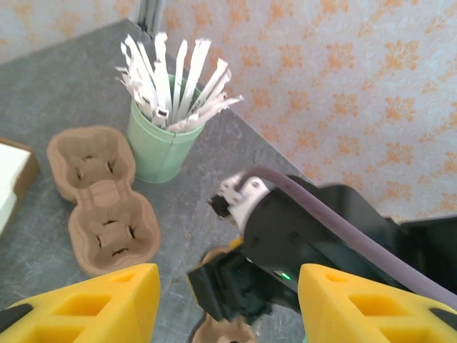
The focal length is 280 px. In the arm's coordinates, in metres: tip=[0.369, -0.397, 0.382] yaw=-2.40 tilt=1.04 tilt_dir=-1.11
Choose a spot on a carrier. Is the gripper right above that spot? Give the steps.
Carrier: at (100, 207)
Spot straight below the gripper: (120, 320)
Offset right in the image ≈ -0.055 m
Offset up in the image ≈ 0.131 m
Image right, in the arm's axes = (cos(yaw), sin(yaw)) = (cos(-2.40), sin(-2.40)) = (-0.737, -0.675)
Image up, in the arm's axes = (-sin(yaw), cos(yaw)) = (0.675, -0.737)
Move = offset right × image right + offset up × image up = -0.055 × (-0.737, -0.675) + 0.131 × (0.675, -0.737) = (0.129, -0.059) m
New position = tip + move = (0.369, -0.397) + (0.129, -0.059) = (0.498, -0.456) m
Distance to move = √(0.129² + (-0.059)²) = 0.142 m
Lined up (within 0.02 m)? 0.142 ≥ 0.02, so no
